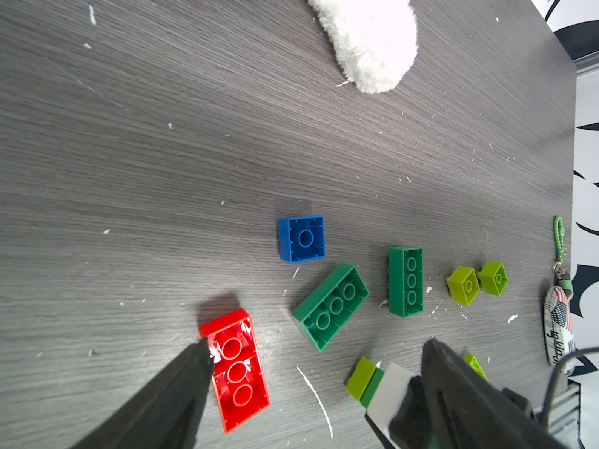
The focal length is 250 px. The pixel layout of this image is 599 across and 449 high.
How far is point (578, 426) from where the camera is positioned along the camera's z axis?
1.826 ft

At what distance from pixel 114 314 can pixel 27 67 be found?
0.438 ft

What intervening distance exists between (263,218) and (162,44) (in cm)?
12.7

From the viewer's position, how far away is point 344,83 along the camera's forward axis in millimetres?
236

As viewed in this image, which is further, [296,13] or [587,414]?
[587,414]

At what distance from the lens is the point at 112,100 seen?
15.5 centimetres

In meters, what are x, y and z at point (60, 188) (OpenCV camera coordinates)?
(-0.131, -0.019, 0.146)

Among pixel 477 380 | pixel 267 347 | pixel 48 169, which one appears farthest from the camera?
pixel 267 347

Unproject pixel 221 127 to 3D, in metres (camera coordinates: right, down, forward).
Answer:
(-0.056, -0.066, 0.185)

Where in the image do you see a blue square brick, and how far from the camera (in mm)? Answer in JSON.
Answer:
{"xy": [301, 238], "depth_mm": 201}

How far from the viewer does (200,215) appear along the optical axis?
179mm

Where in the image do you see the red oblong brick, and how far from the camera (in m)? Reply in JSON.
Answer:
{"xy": [237, 370], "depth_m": 0.175}

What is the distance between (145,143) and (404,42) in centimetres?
20.3

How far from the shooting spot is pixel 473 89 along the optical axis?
346 millimetres

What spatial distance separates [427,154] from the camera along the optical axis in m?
0.30

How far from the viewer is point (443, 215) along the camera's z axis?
0.31 meters

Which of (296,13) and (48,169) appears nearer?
(48,169)

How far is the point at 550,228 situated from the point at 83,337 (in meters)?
0.72

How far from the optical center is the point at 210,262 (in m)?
0.18
